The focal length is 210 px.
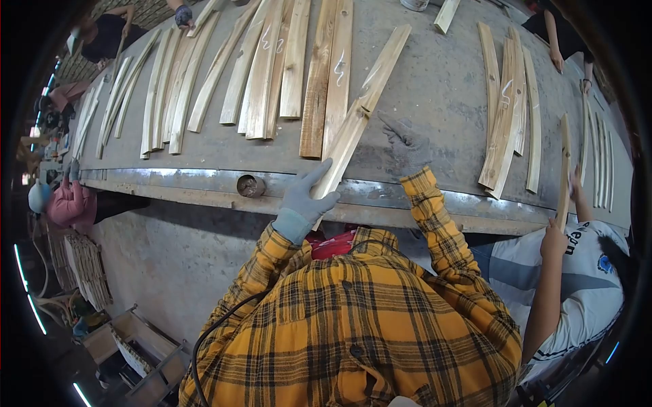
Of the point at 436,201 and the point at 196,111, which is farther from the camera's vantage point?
the point at 196,111

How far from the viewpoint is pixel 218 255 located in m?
1.44

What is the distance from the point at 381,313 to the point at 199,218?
1650 mm

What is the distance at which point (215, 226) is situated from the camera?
4.613 feet

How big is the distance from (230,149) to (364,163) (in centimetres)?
35.4

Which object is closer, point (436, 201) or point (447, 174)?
point (436, 201)

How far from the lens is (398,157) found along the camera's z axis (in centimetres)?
34.6

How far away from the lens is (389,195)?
18.72 inches

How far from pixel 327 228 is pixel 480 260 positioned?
36.18 inches

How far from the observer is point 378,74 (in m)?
0.37

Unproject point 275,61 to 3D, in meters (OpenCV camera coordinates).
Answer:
(-0.143, -0.384, 0.451)

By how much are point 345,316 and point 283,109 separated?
449 mm

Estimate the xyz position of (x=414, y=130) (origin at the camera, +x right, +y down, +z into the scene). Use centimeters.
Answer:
(14.9, -12.8, 32.2)

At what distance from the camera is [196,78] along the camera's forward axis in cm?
50.4

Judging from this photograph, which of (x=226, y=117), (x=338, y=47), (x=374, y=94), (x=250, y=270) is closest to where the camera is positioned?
(x=250, y=270)

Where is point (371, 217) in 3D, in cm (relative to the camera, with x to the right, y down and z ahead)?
(10.1, 3.1, 48.6)

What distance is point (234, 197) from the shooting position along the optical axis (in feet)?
1.68

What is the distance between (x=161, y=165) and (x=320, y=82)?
0.60m

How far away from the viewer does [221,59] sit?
47.4cm

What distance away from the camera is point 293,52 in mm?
435

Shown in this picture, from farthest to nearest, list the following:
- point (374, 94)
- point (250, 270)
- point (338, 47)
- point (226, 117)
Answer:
point (226, 117), point (338, 47), point (374, 94), point (250, 270)

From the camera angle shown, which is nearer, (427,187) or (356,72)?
(427,187)

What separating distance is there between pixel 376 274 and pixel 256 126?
0.42 meters
